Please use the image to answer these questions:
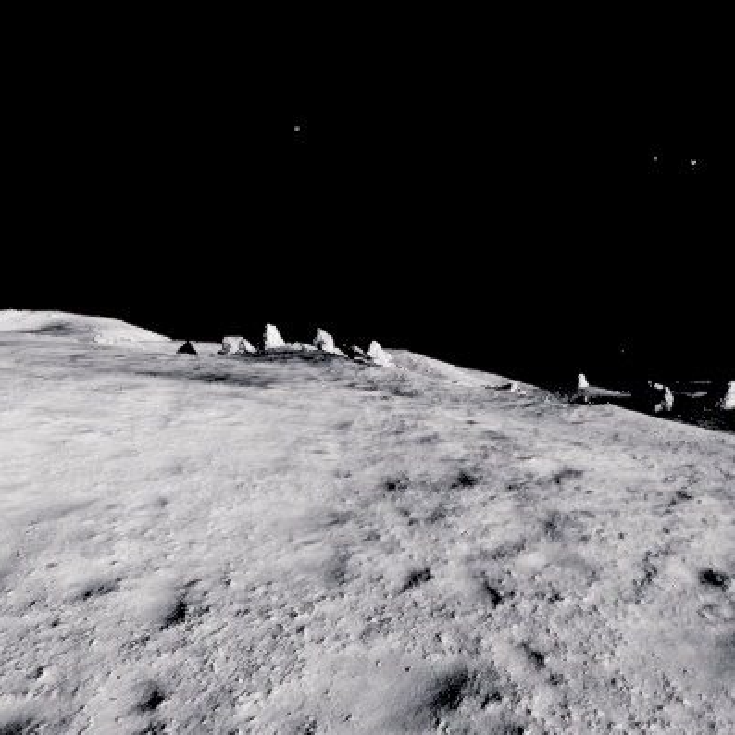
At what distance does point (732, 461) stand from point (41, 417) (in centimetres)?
2227

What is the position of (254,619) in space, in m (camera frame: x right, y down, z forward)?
(-1.29, 2.92, 6.67)

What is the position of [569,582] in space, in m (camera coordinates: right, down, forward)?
(3.02, 3.26, 8.63)

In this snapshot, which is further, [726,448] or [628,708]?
[726,448]

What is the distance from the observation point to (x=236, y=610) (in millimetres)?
6807

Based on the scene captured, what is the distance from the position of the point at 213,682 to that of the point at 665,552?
8.30 meters

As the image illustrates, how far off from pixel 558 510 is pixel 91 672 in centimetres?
920

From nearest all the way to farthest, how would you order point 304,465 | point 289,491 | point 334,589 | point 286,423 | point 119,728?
point 119,728
point 334,589
point 289,491
point 304,465
point 286,423

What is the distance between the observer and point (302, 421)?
15463mm

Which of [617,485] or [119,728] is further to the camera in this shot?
[617,485]

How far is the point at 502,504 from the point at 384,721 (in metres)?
7.06

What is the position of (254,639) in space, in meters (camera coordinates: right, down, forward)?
(-1.22, 2.99, 6.30)

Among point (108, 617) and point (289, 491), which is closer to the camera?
point (108, 617)

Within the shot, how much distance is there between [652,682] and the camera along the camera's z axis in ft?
20.9

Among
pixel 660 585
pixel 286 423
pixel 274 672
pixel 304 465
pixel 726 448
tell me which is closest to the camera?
pixel 274 672

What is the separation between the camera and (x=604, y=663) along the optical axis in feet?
21.7

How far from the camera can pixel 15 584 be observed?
673cm

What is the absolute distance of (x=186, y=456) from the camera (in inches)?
445

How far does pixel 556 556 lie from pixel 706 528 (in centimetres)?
459

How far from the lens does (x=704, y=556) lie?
34.0ft

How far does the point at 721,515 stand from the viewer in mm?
12976

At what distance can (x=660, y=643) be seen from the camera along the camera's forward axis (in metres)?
7.21

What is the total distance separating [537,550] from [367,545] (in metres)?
2.96
